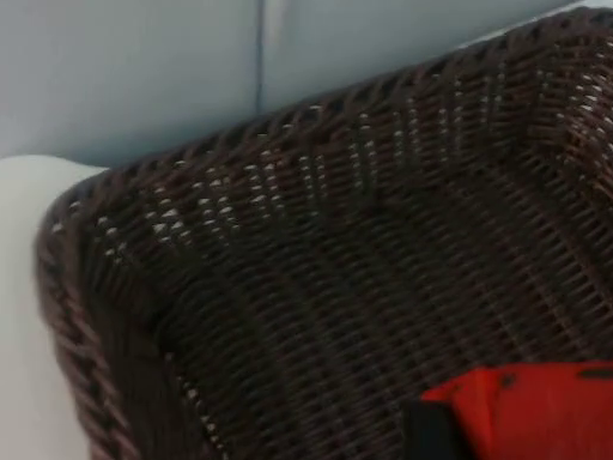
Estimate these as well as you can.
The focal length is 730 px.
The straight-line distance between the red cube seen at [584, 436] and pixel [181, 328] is 10 inches.
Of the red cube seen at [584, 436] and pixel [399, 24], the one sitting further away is pixel [399, 24].
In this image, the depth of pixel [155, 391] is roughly 11 inches.
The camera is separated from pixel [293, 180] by 12 inches.
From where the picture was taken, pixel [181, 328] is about 12 inches away.
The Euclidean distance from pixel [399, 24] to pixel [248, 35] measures 4 inches.
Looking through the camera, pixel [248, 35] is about 15 inches away.
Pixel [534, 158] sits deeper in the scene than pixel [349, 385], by 2 inches.
